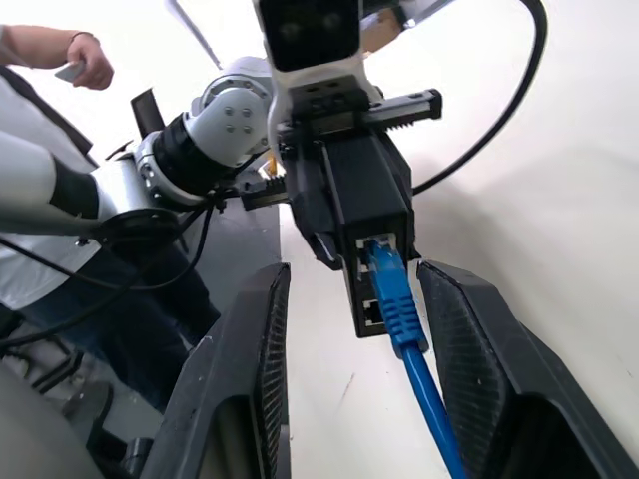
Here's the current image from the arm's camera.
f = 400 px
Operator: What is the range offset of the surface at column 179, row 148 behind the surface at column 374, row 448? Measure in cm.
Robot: Around 8.8 centimetres.
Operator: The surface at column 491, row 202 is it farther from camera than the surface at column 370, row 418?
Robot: Yes.
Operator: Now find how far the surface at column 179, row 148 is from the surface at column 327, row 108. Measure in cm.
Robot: Around 15.5 centimetres.
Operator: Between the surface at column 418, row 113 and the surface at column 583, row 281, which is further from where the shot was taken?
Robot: The surface at column 583, row 281.
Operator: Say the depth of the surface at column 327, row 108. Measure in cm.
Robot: Around 16.3 centimetres.
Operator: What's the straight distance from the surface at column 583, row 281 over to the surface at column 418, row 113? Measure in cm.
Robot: Around 11.9 centimetres.
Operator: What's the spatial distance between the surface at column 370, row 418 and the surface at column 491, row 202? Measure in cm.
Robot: Around 15.9 centimetres.
